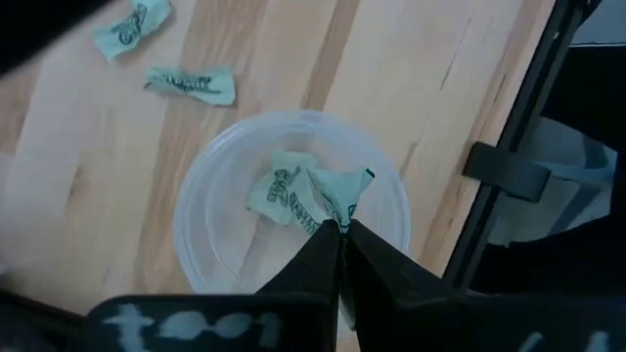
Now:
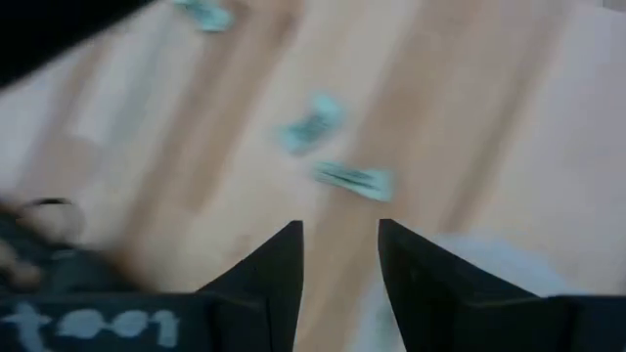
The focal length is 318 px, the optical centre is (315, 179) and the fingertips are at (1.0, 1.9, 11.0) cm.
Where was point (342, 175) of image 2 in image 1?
[177, 81]
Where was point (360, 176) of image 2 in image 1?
[196, 79]
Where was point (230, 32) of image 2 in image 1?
out of view
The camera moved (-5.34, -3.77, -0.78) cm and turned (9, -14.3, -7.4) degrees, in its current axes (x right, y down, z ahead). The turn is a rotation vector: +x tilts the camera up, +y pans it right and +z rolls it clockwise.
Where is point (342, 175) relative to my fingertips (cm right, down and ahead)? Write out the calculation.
Same point in image 1: (177, 81)
Lens distortion: small
With the camera's turn undone = (177, 81) rotated by (-9, 14.3, 7.4) degrees = (276, 128)
Parallax in x = 276 - 342 = -66 px
Pixels from centre = 276 - 315 = -39 px
Depth = (focal length * move right - pixels from centre * move ahead) / parallax = (318 * (-5.34) - (-39) * (-0.78)) / (-66) = (-1698.12 - 30.42) / (-66) = -1728.54 / (-66) = 26.2 cm
Right of the camera = (x - centre x) * depth / focal length = (342 - 315) * 26.2 / 318 = 2.2 cm
Down from the camera = (y - centre y) * depth / focal length = (175 - 179) * 26.2 / 318 = -0.3 cm
From the fingertips = (right, down, depth) - fingertips = (2.2, -0.3, 26.2) - (1.0, 1.9, 11.0) = (1.2, -2.2, 15.2) cm
Would closing now pinch that exact spot? no
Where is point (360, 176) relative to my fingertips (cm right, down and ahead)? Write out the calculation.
Same point in image 1: (196, 79)
Lens distortion: small
With the camera's turn undone = (196, 79) rotated by (-9, 14.3, 7.4) degrees = (292, 127)
Parallax in x = 292 - 360 = -68 px
Pixels from centre = 292 - 315 = -23 px
Depth = (focal length * move right - pixels from centre * move ahead) / parallax = (318 * (-5.34) - (-23) * (-0.78)) / (-68) = (-1698.12 - 17.94) / (-68) = -1716.06 / (-68) = 25.2 cm
Right of the camera = (x - centre x) * depth / focal length = (360 - 315) * 25.2 / 318 = 3.6 cm
Down from the camera = (y - centre y) * depth / focal length = (176 - 179) * 25.2 / 318 = -0.2 cm
From the fingertips = (right, down, depth) - fingertips = (3.6, -0.2, 25.2) - (1.0, 1.9, 11.0) = (2.6, -2.1, 14.2) cm
Would closing now pinch that exact spot? no
